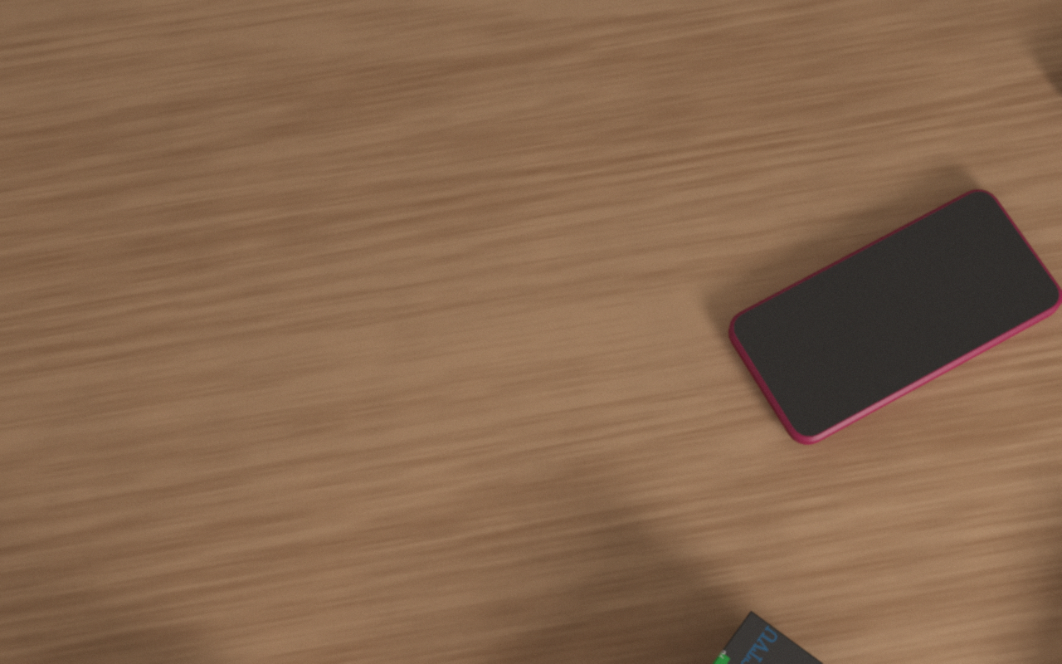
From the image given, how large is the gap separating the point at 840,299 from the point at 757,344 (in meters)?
0.044

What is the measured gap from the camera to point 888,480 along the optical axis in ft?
2.312

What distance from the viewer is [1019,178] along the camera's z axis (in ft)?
2.466

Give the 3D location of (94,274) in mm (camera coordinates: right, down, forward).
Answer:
(-207, -27, 757)

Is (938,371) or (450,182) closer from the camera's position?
(938,371)

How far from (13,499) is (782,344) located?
0.355 meters

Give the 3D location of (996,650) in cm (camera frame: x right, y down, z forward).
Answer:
(19.8, 13.5, 67.7)

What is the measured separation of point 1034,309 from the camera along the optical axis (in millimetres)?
720

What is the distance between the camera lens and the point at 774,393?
0.712 m

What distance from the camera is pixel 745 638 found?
64.9cm

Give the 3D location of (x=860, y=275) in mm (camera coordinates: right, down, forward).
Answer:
(151, -26, 730)

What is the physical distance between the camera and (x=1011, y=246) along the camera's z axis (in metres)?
0.731

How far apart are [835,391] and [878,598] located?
93 mm

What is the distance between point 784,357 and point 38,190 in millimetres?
366

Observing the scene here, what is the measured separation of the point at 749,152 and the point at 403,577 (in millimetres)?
259

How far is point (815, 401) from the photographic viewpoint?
710 millimetres

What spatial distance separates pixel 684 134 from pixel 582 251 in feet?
0.258

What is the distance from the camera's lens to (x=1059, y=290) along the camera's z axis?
723mm

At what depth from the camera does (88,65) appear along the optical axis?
2.611ft
